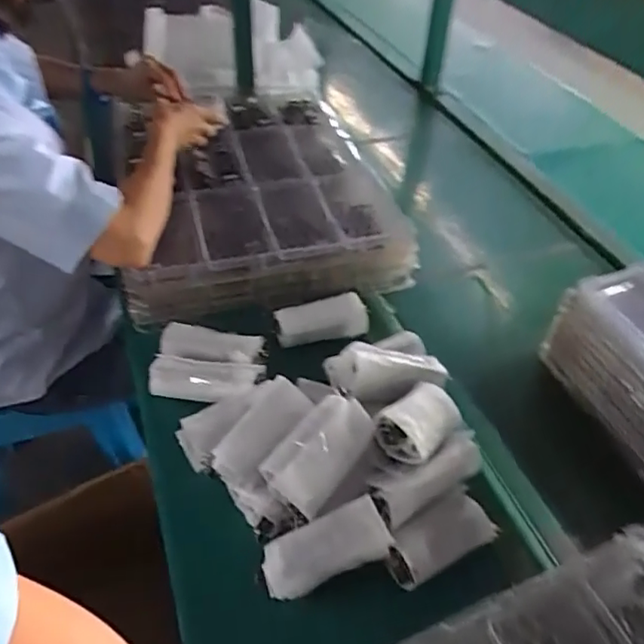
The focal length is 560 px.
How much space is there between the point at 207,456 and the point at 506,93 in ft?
3.562

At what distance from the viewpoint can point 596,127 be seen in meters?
1.272

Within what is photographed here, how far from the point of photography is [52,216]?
2.130ft

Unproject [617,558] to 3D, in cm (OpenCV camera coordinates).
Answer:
(27.4, 21.9, 51.9)

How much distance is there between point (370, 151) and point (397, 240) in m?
0.452

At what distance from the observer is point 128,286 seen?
2.403 feet

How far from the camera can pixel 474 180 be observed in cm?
142.1

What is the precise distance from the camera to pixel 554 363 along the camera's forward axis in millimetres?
740

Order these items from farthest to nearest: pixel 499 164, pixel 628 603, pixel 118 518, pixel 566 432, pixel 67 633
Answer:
pixel 499 164
pixel 118 518
pixel 566 432
pixel 628 603
pixel 67 633

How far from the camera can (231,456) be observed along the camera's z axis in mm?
549

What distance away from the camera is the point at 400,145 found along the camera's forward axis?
1.277 meters

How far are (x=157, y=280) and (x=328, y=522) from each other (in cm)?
38.4

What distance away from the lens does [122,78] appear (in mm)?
954

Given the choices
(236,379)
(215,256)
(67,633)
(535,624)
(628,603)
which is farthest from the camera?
(215,256)

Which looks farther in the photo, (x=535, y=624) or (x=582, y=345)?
(x=582, y=345)

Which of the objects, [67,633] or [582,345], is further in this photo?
[582,345]

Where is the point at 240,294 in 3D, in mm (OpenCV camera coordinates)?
(-111, -37, 759)

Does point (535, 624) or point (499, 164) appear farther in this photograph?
point (499, 164)

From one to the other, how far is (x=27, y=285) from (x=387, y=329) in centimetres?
54.6

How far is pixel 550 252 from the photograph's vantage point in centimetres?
97.5

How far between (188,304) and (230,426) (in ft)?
0.743

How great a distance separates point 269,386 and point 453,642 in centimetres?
29.5

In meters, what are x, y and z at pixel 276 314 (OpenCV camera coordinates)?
(-0.060, -0.009, 0.736)
